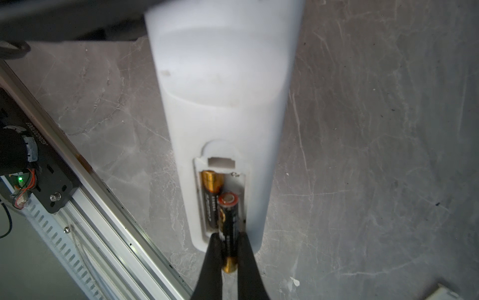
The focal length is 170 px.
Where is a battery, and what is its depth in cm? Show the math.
Position in the image: (228, 198)
Endpoints: (228, 192), (228, 273)
Size in pixels = 273 − 192 = 81 px
Real size ≈ 4.1 cm
Depth = focal length × real size ÷ size in pixels = 170 × 4.1 ÷ 81 = 8.6 cm
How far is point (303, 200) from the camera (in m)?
0.199
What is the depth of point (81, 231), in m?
0.262
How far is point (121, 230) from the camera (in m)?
0.252
